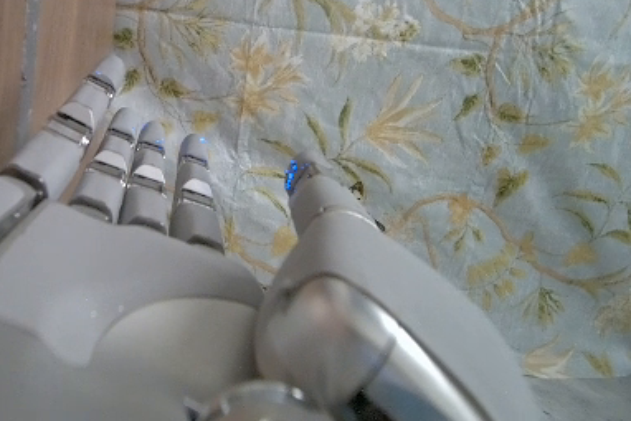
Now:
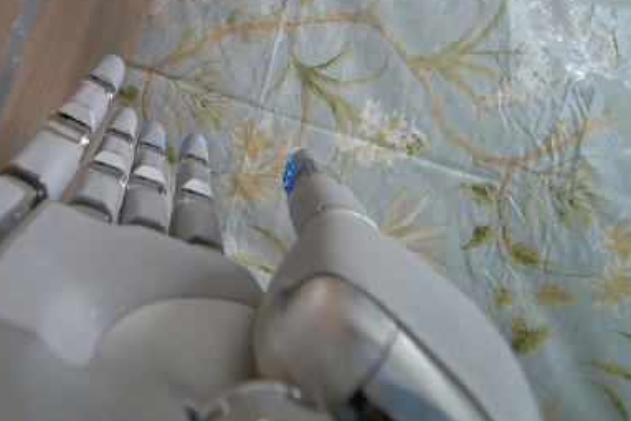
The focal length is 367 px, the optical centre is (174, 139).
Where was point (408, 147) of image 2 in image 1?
[402, 35]
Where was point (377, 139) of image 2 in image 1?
[371, 33]
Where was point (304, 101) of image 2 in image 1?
[297, 9]
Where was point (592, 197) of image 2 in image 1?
[570, 49]
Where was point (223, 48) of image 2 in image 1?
out of view
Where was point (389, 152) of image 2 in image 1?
[383, 43]
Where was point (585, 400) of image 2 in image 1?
[563, 226]
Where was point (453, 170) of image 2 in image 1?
[444, 49]
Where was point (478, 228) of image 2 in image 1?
[467, 98]
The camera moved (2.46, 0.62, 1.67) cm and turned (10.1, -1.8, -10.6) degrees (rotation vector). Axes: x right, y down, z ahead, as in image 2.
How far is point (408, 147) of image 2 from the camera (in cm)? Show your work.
Same point in image 1: (402, 35)
Lens distortion: small, but non-square pixels can throw off triangulation
Depth ≈ 43.4 cm
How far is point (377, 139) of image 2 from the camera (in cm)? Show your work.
Same point in image 1: (371, 33)
Lens distortion: small, but non-square pixels can throw off triangulation
Depth ≈ 43.6 cm
